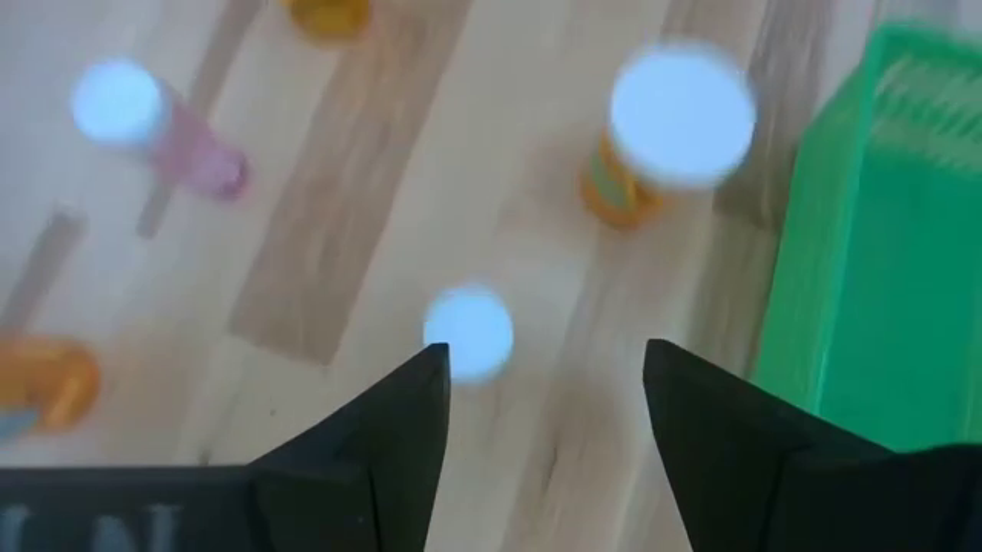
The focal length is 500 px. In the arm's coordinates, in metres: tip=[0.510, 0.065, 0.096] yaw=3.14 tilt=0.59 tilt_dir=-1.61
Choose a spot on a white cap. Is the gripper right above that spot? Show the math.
White cap: at (683, 109)
Going straight down, the gripper lands at: (519, 380)
Offset right in the image ≈ 0.044 m
Offset up in the image ≈ 0.074 m
Image right, in the arm's axes = (cos(yaw), sin(yaw)) = (cos(3.14), sin(3.14)) = (-1.000, 0.002)
Image up, in the arm's axes = (-sin(yaw), cos(yaw)) = (-0.002, -1.000)
Move = offset right · image right + offset up · image up = 0.044 · (-1.000, 0.002) + 0.074 · (-0.002, -1.000) = (-0.044, -0.074) m
Target = tip + move = (0.510, 0.065) + (-0.044, -0.074) = (0.466, -0.009) m
Distance to move = √((-0.044)² + (-0.074)²) = 0.086 m
Lined up (within 0.02 m)? 0.086 ≥ 0.02, so no
